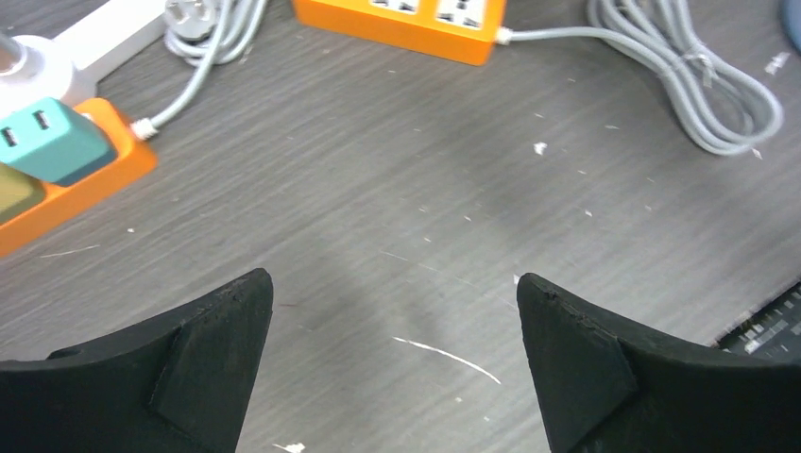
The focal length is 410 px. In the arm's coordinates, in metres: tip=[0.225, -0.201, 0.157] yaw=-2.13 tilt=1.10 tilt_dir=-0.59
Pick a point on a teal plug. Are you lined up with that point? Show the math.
Teal plug: at (57, 148)
Where the gripper would land, going straight down: (380, 300)
Error right in the picture ≈ -0.183 m
Error up in the picture ≈ 0.077 m
Picture right, in the arm's axes = (cos(yaw), sin(yaw)) = (cos(-2.13), sin(-2.13)) = (-0.531, -0.848)
Picture up, in the arm's axes = (-sin(yaw), cos(yaw)) = (0.848, -0.531)
Move = error right × picture right + error up × picture up = -0.183 × (-0.531, -0.848) + 0.077 × (0.848, -0.531) = (0.162, 0.114) m
New position = tip + move = (0.225, -0.201) + (0.162, 0.114) = (0.387, -0.087) m
Distance to move = √(0.162² + 0.114²) = 0.198 m
Lined up (within 0.02 m)? 0.198 ≥ 0.02, so no
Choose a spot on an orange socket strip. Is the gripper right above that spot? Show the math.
Orange socket strip: at (68, 200)
Where the gripper would land, going straight down: (380, 300)
Error right in the picture ≈ -0.207 m
Error up in the picture ≈ 0.061 m
Picture right, in the arm's axes = (cos(yaw), sin(yaw)) = (cos(-2.13), sin(-2.13)) = (-0.531, -0.848)
Picture up, in the arm's axes = (-sin(yaw), cos(yaw)) = (0.848, -0.531)
Move = error right × picture right + error up × picture up = -0.207 × (-0.531, -0.848) + 0.061 × (0.848, -0.531) = (0.162, 0.143) m
New position = tip + move = (0.225, -0.201) + (0.162, 0.143) = (0.387, -0.058) m
Distance to move = √(0.162² + 0.143²) = 0.216 m
Lined up (within 0.02 m)? 0.216 ≥ 0.02, so no
